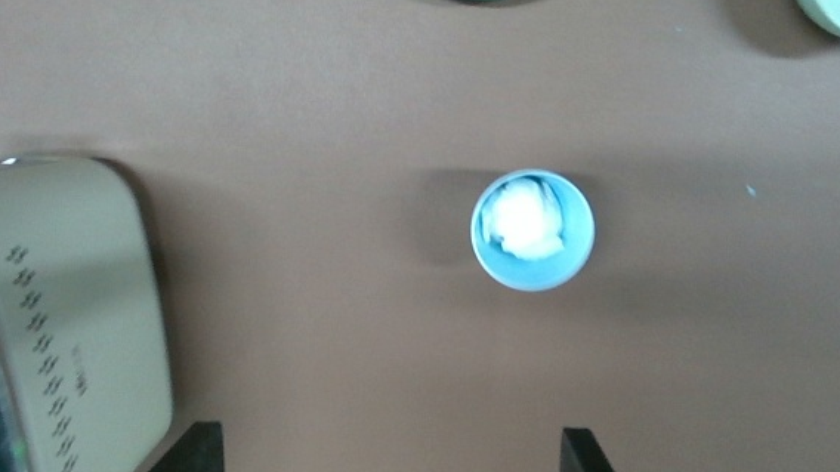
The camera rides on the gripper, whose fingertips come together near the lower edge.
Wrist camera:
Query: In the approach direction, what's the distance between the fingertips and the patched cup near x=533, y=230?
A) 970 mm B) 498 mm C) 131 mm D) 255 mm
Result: D)
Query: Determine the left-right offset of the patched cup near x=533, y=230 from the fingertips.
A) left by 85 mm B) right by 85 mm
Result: B)
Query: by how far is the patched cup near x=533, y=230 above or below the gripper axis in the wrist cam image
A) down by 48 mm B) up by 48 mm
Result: B)
